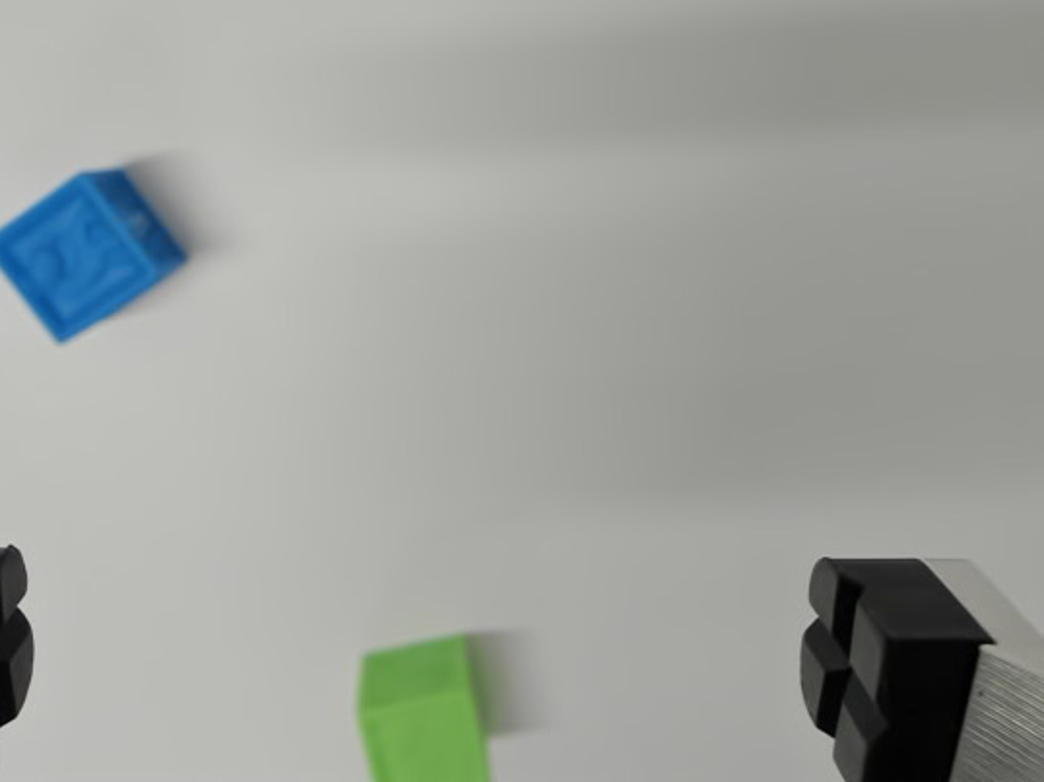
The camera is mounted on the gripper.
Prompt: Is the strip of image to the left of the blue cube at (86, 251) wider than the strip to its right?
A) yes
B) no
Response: B

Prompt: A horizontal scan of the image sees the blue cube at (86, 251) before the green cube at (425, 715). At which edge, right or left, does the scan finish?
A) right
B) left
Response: A

